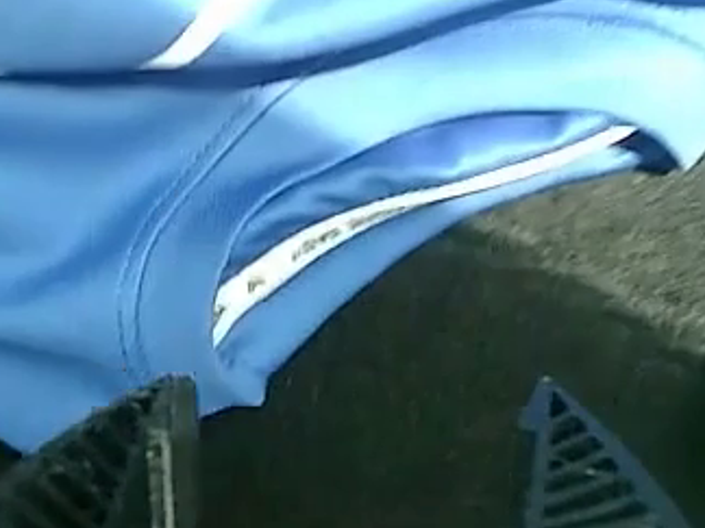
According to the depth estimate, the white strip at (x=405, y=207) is 8.4 in from the camera.
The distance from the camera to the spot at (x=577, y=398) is 9.9 in.
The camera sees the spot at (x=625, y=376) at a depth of 9.9 in.
